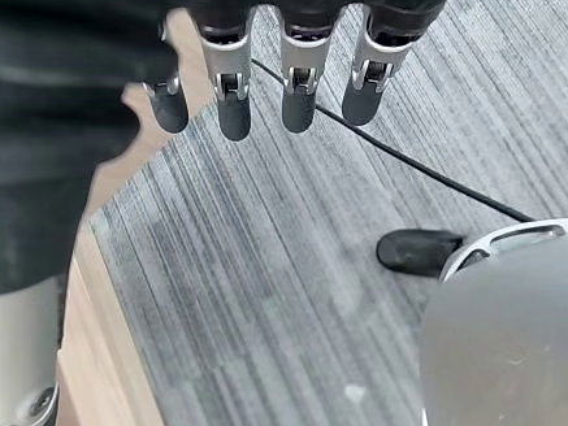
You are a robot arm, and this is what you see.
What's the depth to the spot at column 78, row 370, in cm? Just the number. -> 60.1
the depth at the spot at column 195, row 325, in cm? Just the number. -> 64.4
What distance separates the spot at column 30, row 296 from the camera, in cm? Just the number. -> 6.2
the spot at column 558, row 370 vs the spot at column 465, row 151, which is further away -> spot at column 465, row 151
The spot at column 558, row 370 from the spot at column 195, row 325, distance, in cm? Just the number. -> 57.5
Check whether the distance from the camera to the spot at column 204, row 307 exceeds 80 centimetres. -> no
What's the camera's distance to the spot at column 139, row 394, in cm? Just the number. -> 61.5
